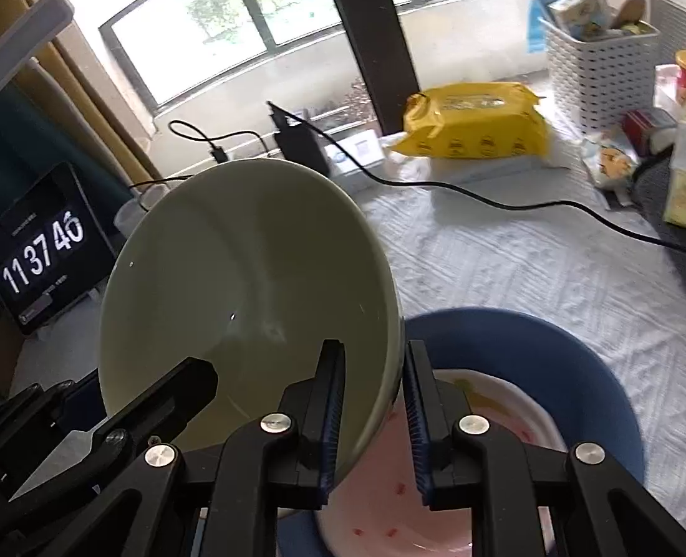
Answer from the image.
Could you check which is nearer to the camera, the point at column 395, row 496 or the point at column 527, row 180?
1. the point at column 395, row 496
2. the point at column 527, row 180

1

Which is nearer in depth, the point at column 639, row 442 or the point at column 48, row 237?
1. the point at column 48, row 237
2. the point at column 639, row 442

2

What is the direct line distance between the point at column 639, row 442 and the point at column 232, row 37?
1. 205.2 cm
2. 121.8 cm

1

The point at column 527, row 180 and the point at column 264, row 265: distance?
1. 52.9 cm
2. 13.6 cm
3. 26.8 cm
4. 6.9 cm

3

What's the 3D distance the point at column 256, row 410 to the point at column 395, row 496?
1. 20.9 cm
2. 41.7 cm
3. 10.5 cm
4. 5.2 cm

3

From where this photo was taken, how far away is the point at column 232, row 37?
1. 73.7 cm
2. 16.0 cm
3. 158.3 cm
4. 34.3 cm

3

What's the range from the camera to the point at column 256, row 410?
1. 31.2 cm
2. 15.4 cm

2

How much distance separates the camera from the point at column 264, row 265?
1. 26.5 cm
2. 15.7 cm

2

